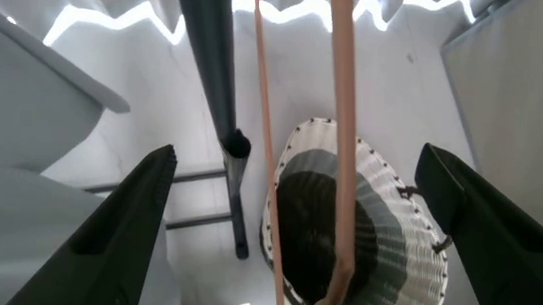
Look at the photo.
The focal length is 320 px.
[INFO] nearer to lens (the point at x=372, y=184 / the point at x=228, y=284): the point at x=372, y=184
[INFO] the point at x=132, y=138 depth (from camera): 1060 mm
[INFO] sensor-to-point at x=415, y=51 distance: 1285 mm
